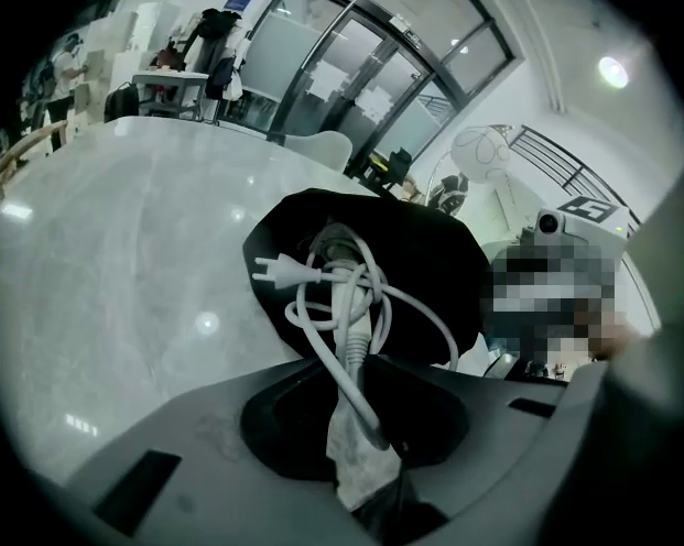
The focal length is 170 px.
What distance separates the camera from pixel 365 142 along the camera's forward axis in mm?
2505

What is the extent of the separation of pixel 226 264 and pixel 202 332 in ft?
0.23

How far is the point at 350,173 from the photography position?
9.784 ft

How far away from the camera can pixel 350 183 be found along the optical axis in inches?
19.95

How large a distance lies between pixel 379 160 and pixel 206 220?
11.599 ft

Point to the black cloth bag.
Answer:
[432,270]

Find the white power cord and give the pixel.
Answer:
(354, 344)

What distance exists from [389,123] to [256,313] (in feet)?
11.33

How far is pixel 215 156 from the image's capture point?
0.23 metres

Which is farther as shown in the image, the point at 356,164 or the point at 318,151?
the point at 356,164

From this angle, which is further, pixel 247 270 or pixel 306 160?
pixel 306 160

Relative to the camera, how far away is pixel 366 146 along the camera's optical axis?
8.434 feet

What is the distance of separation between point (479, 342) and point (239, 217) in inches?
25.35

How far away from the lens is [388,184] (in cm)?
223.7

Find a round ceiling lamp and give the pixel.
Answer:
(612, 71)

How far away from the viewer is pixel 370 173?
9.080ft

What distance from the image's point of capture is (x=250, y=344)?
0.12 metres

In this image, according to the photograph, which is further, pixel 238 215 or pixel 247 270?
pixel 238 215

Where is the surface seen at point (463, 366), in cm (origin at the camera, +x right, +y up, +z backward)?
(25.5, -19.8, -27.6)

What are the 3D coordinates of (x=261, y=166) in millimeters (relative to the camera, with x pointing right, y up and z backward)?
(-165, 216, -289)
